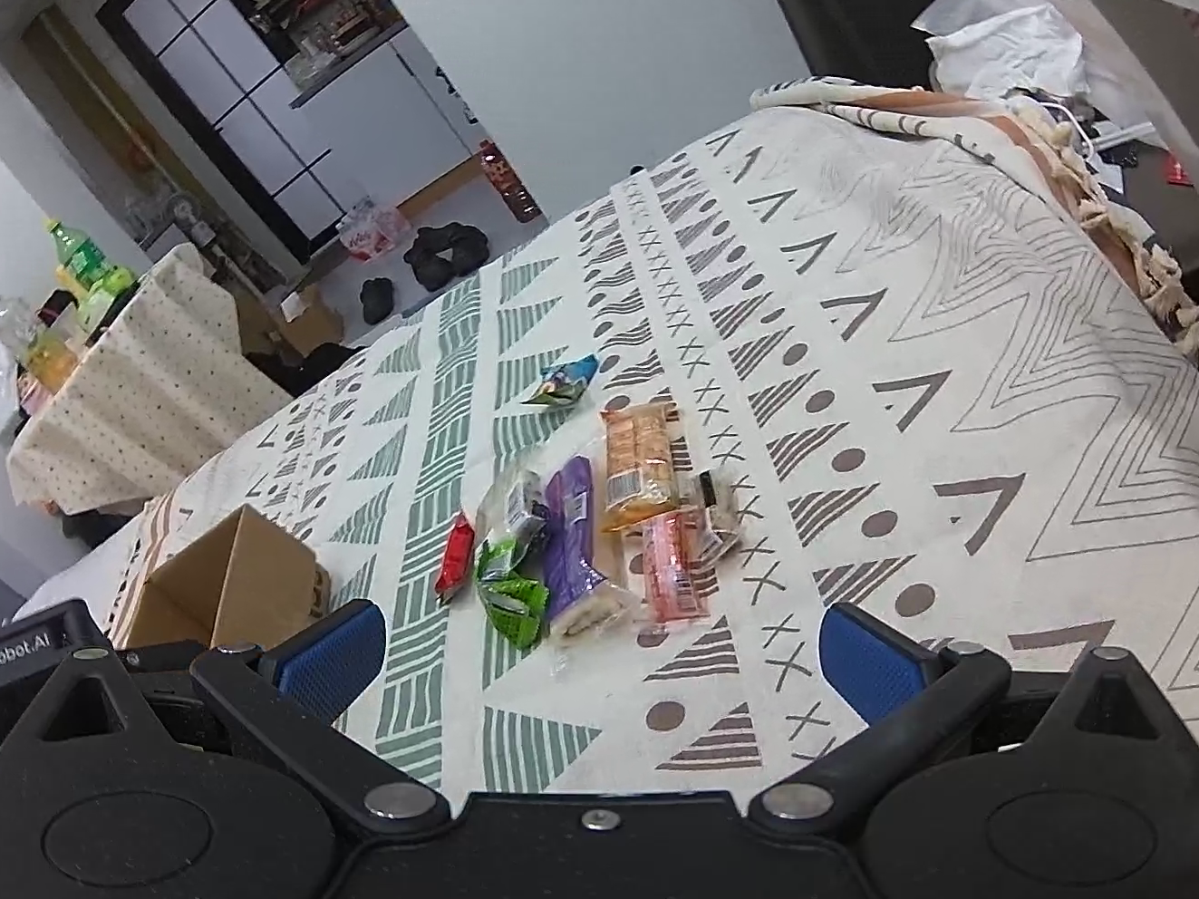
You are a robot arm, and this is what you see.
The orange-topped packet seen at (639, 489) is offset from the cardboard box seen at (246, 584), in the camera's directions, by 26 cm right, 7 cm up and 4 cm back.
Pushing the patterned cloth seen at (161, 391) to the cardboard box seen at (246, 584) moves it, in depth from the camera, closer
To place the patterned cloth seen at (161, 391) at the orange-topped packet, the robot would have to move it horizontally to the right in the image.
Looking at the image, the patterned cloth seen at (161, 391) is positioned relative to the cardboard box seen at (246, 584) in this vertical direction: up.
